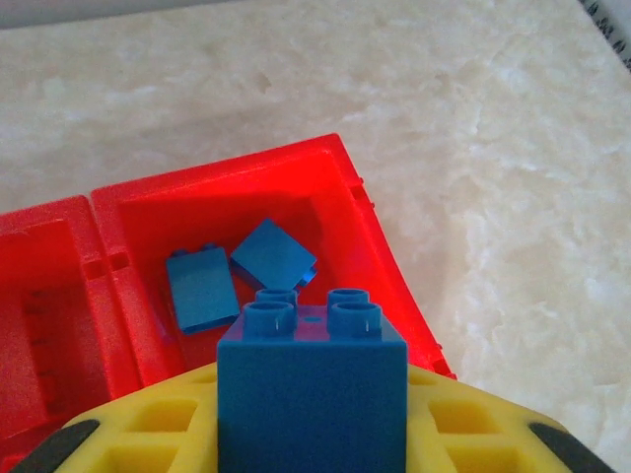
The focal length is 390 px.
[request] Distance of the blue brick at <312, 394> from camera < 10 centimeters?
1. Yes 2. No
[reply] 1
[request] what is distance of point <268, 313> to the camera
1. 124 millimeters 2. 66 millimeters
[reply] 2
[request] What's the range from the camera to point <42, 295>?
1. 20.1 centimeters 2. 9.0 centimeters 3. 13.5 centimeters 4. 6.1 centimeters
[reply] 1
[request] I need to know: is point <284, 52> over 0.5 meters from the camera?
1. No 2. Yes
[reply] 1
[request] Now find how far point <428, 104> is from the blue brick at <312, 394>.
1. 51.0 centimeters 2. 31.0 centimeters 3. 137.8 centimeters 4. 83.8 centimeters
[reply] 2
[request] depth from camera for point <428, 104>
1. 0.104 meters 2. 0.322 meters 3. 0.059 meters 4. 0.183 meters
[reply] 2
